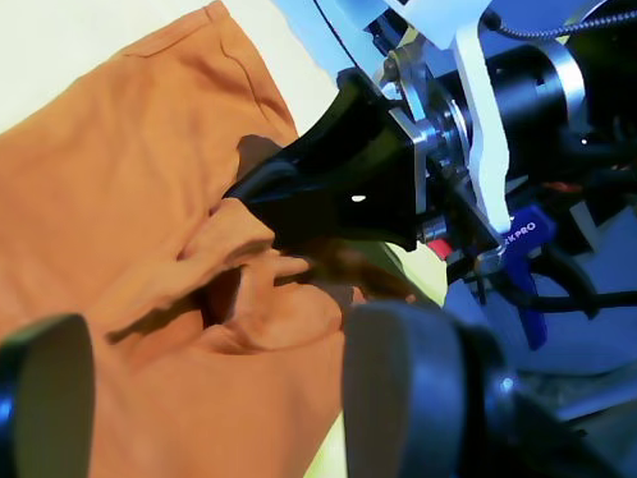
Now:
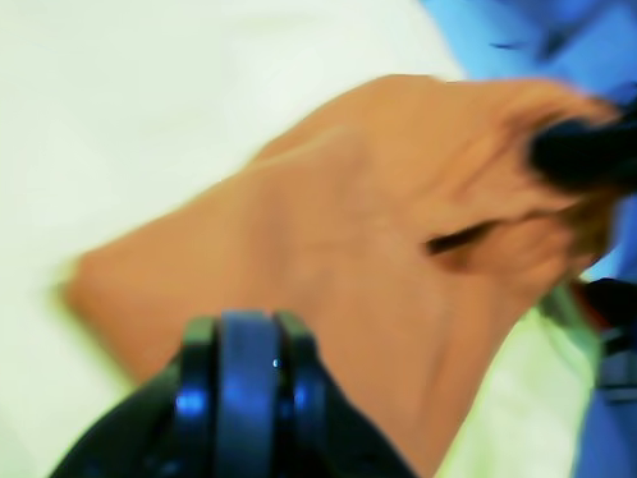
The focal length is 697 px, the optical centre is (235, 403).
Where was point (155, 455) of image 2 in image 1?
on the gripper
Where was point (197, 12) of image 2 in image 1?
out of view
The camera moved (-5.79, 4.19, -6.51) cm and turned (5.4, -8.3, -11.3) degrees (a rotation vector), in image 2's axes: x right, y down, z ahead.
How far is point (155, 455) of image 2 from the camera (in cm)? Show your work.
In image 1: it moves with the camera, so can't triangulate
Depth by eye: about 9.4 cm
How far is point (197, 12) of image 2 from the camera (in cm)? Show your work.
In image 1: out of view, so can't triangulate
Depth by eye: about 31.5 cm
